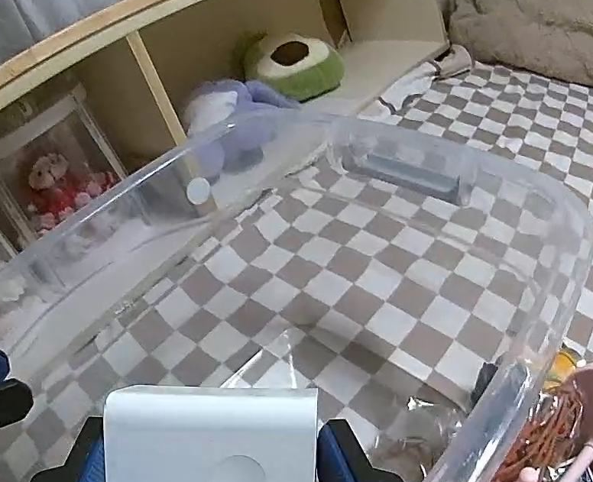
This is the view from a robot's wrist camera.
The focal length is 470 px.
Input: Tell me which of the surface at (38, 229) and the surface at (469, 37) is more distant from the lens.
Output: surface at (469, 37)
Input: How distant is the surface at (469, 37) from the surface at (316, 88)? Give it in cm. Leave out the unit.
Output: 36.3
Input: closer to camera: the surface at (120, 57) or the surface at (316, 88)?
Output: surface at (120, 57)
Input: From the surface at (335, 131), how far is the surface at (120, 57)? Give it in cm. Leave out the unit.
Output: 27.8
Input: Could you estimate how far the surface at (192, 97) is from the camera? Give it in cm. Leave out the unit.
Output: 69.4
Input: Where along the depth axis is the surface at (167, 438), counting from the camera? Give it in cm. Leave out the unit.
Output: 9.8
Input: what is distance of the surface at (335, 131) to the camera
Give it in cm. Leave out the unit.
Output: 31.6
